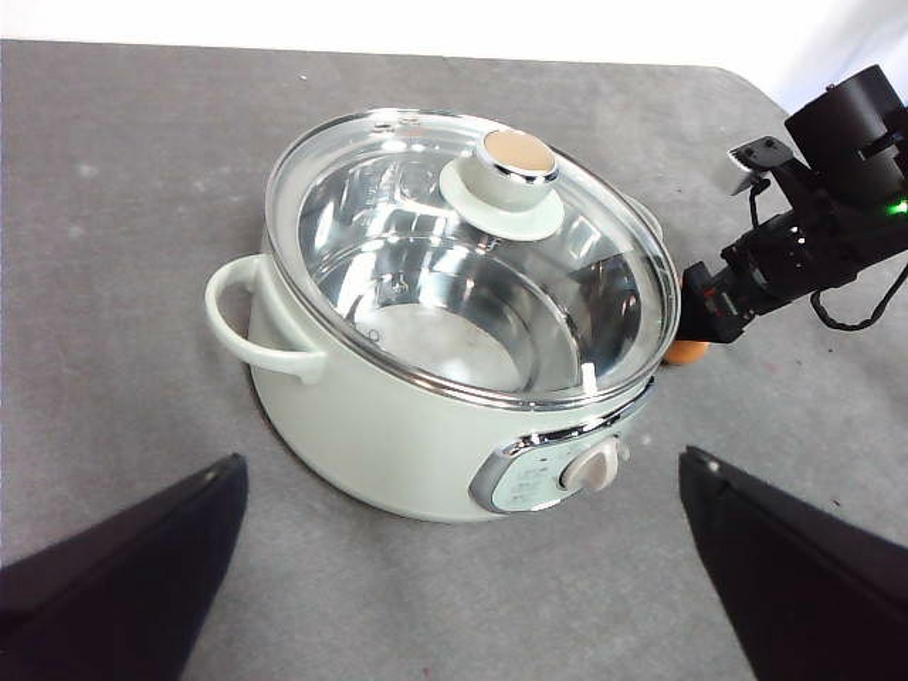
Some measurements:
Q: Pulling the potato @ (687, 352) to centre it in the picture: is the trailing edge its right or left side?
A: right
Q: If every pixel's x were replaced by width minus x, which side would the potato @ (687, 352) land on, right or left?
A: left
